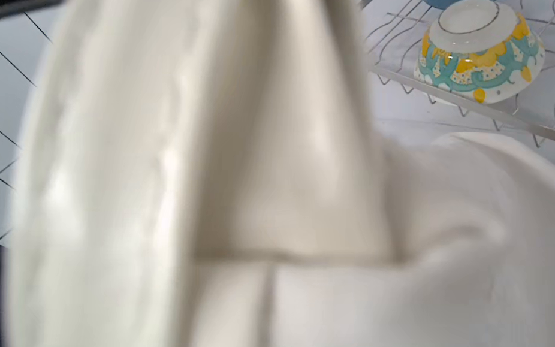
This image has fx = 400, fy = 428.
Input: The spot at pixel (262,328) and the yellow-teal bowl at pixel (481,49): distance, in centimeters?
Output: Roughly 35 cm.
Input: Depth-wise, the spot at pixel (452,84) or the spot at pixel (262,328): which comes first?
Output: The spot at pixel (262,328).
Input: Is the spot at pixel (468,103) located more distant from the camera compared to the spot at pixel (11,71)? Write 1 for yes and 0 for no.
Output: 0
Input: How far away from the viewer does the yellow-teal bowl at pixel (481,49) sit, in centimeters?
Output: Roughly 34 cm.
